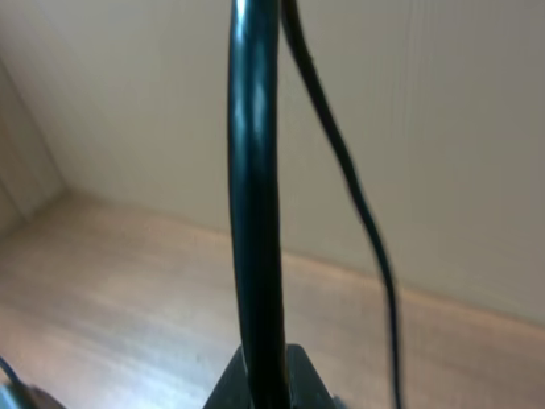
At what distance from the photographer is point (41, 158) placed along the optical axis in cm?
87.5

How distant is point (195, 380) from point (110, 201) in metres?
0.48

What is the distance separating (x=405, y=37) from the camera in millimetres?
384

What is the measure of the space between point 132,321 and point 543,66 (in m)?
0.56

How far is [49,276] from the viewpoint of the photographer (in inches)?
28.01

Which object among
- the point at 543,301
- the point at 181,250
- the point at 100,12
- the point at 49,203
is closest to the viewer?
the point at 543,301

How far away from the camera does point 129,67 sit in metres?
0.60

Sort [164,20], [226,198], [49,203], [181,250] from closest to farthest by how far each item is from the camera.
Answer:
[164,20], [226,198], [181,250], [49,203]

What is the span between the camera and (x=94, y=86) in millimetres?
666

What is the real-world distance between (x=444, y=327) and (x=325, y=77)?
329 mm

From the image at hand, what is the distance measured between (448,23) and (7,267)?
77.6 cm

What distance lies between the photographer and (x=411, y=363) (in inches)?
19.13

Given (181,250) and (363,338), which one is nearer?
(363,338)

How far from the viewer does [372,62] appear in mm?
414

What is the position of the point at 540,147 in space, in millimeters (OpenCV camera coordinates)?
(239, -51, 379)

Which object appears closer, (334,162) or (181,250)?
(334,162)

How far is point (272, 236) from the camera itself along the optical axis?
61 mm

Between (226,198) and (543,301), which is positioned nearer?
(543,301)

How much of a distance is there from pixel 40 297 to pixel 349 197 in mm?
509

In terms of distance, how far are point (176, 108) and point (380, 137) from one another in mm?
295

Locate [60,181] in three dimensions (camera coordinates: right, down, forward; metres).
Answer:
(-0.457, -0.050, 0.917)

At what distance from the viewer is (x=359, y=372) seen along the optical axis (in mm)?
487

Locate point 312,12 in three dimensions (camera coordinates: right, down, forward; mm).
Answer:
(38, -186, 415)
